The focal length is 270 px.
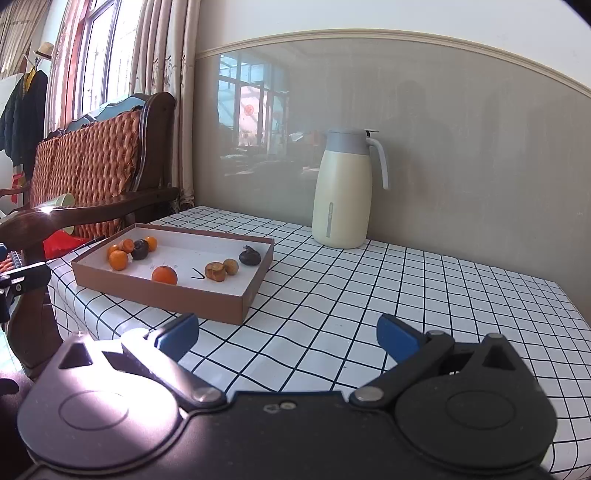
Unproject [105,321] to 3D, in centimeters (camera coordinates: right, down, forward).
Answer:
(-26.5, 10.2, 32.7)

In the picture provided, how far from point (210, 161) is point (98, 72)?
1.556 meters

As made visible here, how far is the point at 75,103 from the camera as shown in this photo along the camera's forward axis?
141.5 centimetres

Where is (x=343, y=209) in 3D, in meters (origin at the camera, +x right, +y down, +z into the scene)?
(0.119, -0.091, 0.589)

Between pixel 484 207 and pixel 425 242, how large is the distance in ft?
0.619

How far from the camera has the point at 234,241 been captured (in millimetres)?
541

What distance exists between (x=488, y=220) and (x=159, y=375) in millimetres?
745

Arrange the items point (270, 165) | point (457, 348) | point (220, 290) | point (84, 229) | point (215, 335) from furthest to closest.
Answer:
point (84, 229) → point (270, 165) → point (220, 290) → point (215, 335) → point (457, 348)

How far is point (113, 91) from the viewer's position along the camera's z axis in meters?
1.193

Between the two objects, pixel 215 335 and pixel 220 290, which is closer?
pixel 215 335

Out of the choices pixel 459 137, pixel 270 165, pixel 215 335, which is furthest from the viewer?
pixel 270 165

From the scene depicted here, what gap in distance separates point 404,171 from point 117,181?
88.5 centimetres

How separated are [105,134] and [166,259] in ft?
2.428

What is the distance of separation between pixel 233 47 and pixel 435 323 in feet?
3.053

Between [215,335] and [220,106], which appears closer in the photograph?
[215,335]

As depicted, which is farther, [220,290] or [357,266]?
[357,266]

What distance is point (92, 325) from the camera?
0.334 m

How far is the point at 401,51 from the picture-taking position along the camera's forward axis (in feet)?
1.712

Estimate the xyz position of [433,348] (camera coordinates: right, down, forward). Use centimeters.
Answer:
(4.6, 3.1, 7.5)

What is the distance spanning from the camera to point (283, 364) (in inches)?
11.68

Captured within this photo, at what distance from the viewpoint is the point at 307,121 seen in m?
0.699

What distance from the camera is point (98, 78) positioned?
1245 millimetres

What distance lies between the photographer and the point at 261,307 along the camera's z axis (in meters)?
0.402
